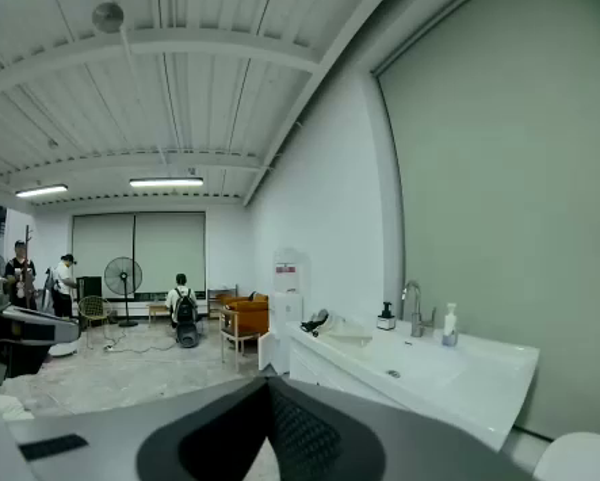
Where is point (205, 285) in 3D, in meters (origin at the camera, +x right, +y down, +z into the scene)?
(-2.307, 1.050, 4.566)

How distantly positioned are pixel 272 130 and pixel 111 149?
2427mm

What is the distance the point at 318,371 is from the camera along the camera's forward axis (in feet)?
2.579

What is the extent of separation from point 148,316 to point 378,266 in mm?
4982

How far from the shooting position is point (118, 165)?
241.3cm

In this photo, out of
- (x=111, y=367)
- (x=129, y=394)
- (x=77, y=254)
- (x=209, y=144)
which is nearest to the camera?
(x=129, y=394)

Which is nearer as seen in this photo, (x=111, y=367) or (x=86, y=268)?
(x=111, y=367)

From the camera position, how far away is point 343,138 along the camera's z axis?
159.0 centimetres

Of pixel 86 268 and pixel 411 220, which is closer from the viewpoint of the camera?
pixel 411 220

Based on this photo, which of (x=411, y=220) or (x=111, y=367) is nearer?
(x=411, y=220)

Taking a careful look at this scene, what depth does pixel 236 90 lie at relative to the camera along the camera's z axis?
1.921 m

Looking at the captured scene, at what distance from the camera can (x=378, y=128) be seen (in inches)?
52.09

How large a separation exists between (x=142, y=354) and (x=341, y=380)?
2894 mm

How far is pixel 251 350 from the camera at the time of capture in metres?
2.552

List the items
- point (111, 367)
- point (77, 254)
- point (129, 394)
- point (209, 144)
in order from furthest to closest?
point (77, 254)
point (209, 144)
point (111, 367)
point (129, 394)

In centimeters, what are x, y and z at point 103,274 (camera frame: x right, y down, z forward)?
(-474.5, 62.7, 361.0)

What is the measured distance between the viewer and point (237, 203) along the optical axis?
5.063 meters

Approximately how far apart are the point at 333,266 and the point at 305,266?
0.511 meters

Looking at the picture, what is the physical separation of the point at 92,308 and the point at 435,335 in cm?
495.7

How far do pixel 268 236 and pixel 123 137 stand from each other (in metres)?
2.666

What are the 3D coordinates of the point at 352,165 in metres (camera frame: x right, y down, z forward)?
(0.382, -0.537, 1.478)

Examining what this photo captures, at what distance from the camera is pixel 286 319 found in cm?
199.1

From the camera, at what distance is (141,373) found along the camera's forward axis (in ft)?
5.083
